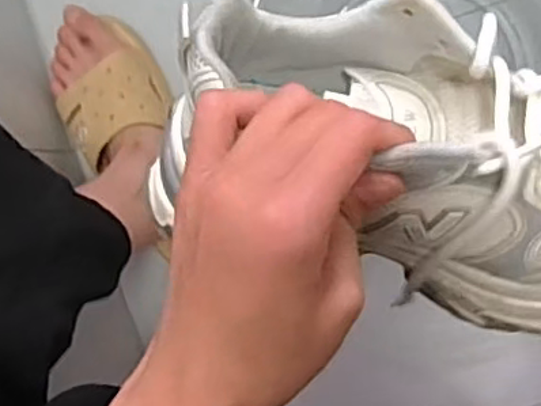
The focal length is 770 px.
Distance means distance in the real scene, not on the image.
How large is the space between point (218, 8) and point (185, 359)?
0.151 m

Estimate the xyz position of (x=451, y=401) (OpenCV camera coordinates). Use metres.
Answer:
(0.189, 0.207, 0.781)

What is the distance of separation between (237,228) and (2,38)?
0.650 m

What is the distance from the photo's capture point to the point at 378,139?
0.283m

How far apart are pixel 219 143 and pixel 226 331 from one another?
7.6cm

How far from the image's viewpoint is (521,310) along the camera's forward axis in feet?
1.187

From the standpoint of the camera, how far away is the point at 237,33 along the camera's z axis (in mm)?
357

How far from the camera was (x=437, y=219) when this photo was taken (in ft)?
1.080

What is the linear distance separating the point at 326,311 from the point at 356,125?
6.9 centimetres

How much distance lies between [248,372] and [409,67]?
0.559 ft

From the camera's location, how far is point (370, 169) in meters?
0.290

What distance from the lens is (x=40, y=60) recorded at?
0.872 meters

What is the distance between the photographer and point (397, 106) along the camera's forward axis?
14.17 inches

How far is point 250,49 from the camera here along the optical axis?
0.376 meters

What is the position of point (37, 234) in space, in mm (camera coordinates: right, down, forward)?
(-154, 22, 541)

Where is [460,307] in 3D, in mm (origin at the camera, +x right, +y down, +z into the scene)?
(94, 52, 374)

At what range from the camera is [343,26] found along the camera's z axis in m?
0.359

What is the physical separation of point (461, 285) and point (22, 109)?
600 mm
